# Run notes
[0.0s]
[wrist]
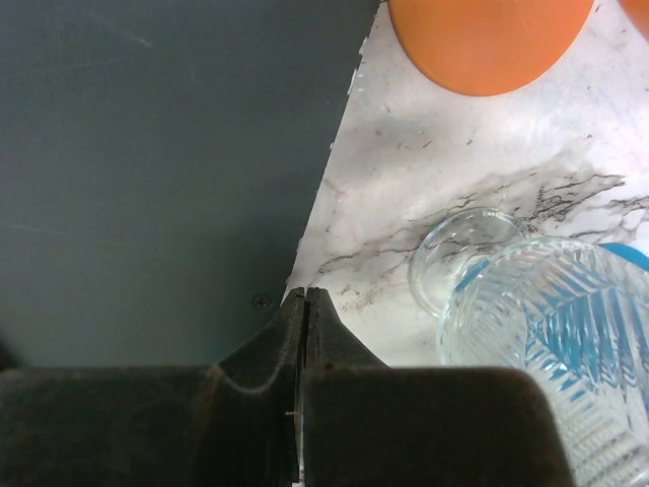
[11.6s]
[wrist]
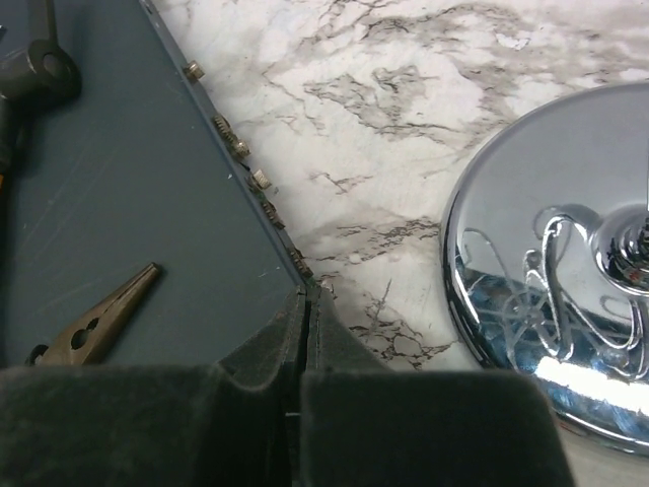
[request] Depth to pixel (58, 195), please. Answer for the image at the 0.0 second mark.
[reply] 10.1 cm
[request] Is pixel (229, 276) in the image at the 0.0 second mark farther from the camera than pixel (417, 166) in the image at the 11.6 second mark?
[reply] No
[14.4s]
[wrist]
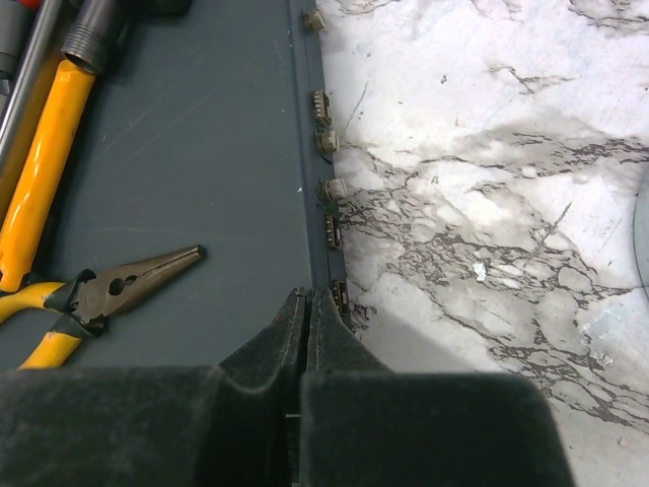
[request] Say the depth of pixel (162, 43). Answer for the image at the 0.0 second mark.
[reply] 9.0 cm
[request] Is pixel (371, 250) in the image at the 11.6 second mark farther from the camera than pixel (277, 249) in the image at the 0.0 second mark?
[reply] Yes
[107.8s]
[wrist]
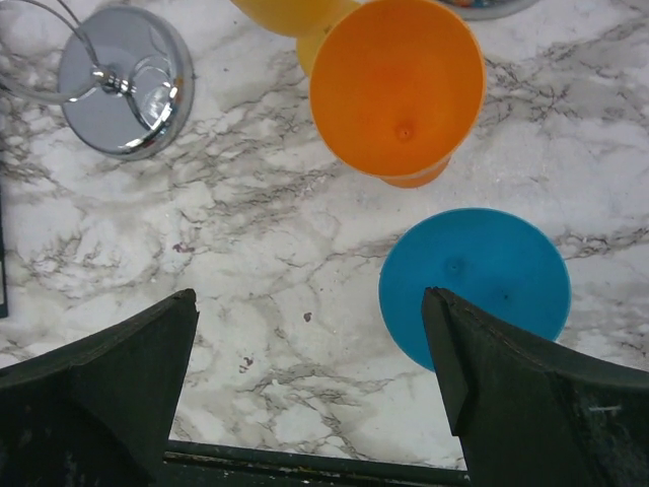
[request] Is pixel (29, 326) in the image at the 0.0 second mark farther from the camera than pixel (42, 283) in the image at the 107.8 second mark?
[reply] No
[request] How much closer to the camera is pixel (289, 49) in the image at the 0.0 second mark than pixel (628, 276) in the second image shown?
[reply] 4.6 cm
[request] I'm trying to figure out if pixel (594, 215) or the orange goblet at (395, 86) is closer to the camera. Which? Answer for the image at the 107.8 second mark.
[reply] The orange goblet at (395, 86)
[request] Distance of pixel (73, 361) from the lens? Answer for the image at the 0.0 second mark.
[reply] 12.3 cm
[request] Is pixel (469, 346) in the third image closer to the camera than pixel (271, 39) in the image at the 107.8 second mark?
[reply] Yes
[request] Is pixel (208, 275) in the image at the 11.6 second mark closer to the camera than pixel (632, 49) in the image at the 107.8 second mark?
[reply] Yes
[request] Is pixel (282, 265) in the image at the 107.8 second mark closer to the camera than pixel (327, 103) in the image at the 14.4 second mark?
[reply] No
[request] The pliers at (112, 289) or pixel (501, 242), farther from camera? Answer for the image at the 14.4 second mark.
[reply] The pliers at (112, 289)
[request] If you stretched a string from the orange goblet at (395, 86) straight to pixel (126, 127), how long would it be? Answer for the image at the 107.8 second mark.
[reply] 28.6 cm
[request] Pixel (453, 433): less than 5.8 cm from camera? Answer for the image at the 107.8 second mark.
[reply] No
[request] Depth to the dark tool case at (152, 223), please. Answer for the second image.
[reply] 19.2 cm
